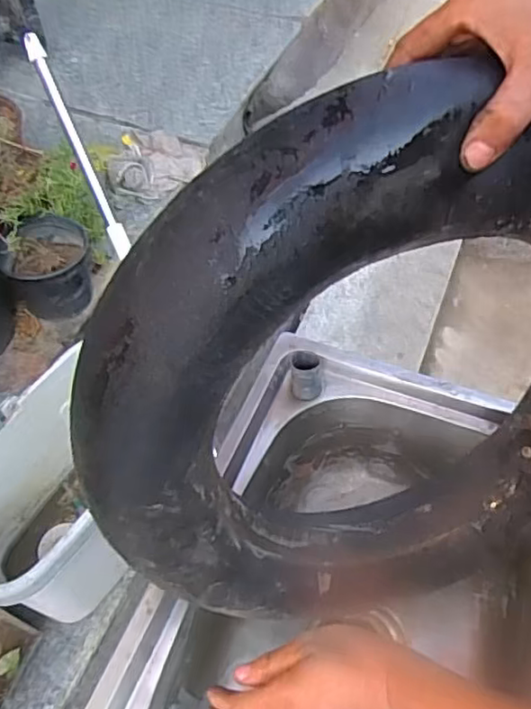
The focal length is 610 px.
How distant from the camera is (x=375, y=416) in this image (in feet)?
2.220

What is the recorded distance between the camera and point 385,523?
55.7 cm

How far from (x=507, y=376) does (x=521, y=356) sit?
0.179m

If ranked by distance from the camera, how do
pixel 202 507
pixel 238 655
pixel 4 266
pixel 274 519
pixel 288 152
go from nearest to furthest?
1. pixel 288 152
2. pixel 202 507
3. pixel 274 519
4. pixel 238 655
5. pixel 4 266

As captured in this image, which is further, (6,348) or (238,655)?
(6,348)

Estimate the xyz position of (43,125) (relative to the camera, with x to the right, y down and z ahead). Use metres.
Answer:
(-0.509, -0.525, 1.415)

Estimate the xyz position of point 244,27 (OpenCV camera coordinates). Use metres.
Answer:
(-0.057, -0.886, 1.665)

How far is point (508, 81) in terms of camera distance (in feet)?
0.969

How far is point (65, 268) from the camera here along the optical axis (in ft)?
3.380

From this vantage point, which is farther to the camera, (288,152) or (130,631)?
(130,631)

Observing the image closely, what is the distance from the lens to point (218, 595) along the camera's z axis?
478mm

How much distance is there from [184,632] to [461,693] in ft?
0.815

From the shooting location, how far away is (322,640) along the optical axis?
433mm

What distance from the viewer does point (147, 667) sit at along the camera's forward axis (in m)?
0.506

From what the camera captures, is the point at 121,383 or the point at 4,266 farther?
the point at 4,266

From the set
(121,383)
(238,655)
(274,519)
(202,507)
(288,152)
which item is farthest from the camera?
(238,655)

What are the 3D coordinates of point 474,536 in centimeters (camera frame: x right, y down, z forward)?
(18.6, 16.1, 53.9)

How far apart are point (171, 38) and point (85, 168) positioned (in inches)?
30.94

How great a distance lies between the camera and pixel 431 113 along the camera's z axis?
306 mm

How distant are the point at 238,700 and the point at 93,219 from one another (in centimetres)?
91.5

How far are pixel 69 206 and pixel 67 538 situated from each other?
0.590m

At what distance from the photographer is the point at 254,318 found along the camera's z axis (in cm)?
32.5

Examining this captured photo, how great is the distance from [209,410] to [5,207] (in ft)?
2.704
